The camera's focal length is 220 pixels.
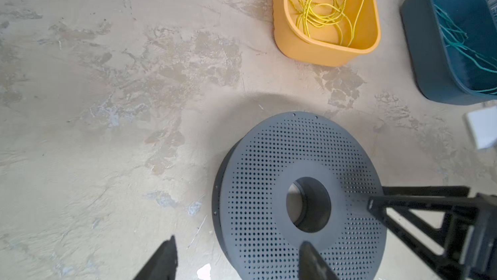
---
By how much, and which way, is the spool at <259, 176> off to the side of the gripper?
To be in line with the spool at <259, 176>, the fingertips should slide 0.026 m to the right.
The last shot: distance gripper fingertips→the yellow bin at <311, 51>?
The gap from the gripper tips to the yellow bin at <311, 51> is around 0.305 m.
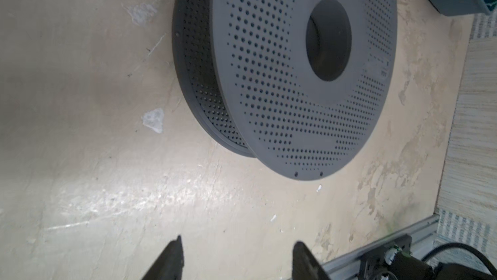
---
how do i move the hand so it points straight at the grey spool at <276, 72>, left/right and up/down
Aligning the claw with the grey spool at <276, 72> in the gripper frame takes 0.026 m to the right and 0.053 m up.
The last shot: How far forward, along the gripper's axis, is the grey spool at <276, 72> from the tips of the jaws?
Depth-wise, along the approach, the grey spool at <276, 72> lies in front of the fingers by 0.080 m.
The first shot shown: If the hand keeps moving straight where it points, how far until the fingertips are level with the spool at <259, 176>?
Looking down the gripper's axis, the fingertips are behind the spool at <259, 176> by 0.132 m.
